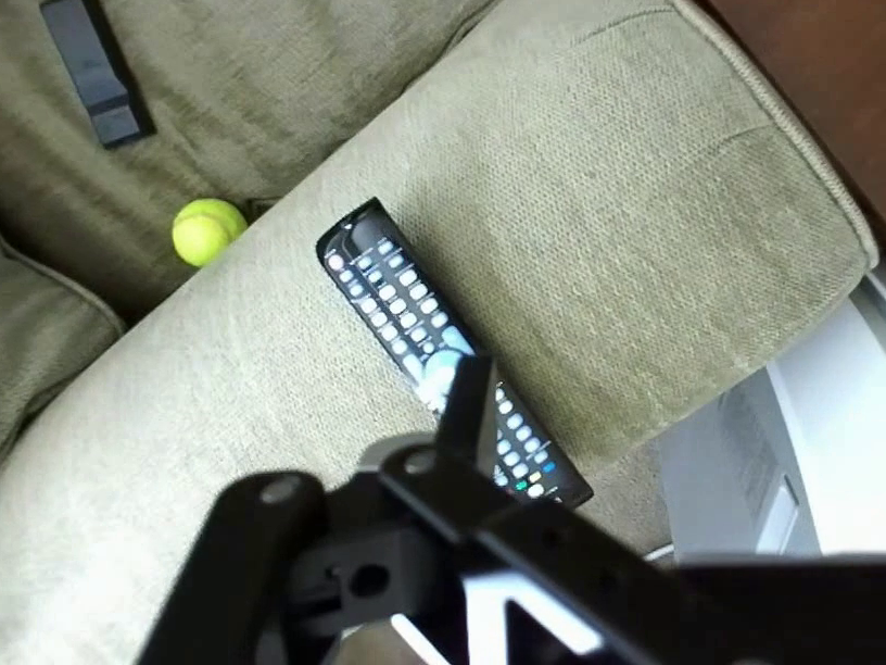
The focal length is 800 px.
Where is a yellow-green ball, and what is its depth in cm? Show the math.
Pixel: (207, 226)
Edges: (177, 253), (230, 204)
Size in pixels = √((230 − 177)² + (253 − 204)²) = 72 px
Actual size ≈ 6.1 cm
Depth = focal length × actual size ÷ size in pixels = 800 × 6.1 ÷ 72 = 67.8 cm
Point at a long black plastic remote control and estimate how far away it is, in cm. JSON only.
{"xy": [367, 259], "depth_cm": 42.6}
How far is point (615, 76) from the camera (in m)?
0.453
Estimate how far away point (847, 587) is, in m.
0.092
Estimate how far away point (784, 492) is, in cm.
57.3
